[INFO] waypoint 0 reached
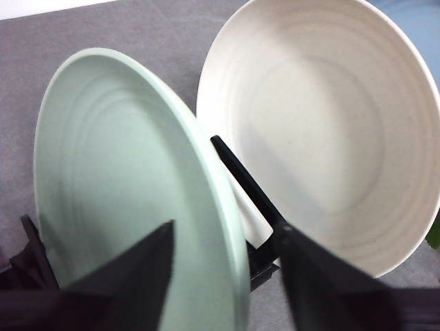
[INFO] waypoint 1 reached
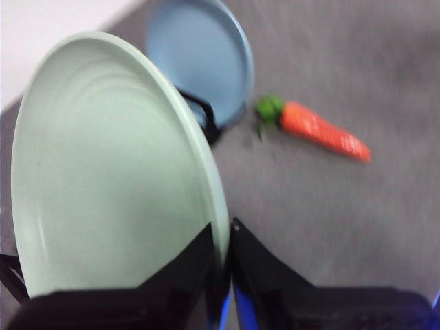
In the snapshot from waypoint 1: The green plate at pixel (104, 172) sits 18.1 centimeters from the camera.
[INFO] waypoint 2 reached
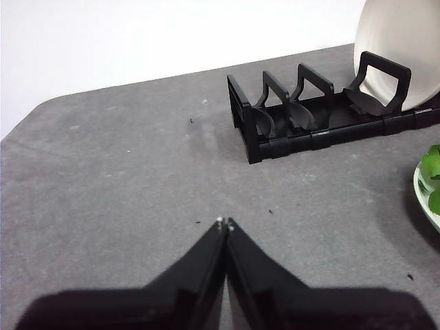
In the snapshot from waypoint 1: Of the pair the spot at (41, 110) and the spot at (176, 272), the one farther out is the spot at (41, 110).
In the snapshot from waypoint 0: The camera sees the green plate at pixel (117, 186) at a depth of 20.8 centimeters.
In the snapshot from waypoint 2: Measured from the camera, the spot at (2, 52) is 67.5 centimeters away.
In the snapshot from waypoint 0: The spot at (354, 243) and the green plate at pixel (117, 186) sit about 16.2 centimeters from each other.
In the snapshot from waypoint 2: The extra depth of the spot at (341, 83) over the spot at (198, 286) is 51.1 centimeters.
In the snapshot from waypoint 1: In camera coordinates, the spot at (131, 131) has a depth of 16.1 centimeters.
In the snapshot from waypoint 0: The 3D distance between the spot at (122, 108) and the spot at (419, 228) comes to 17.7 centimeters.
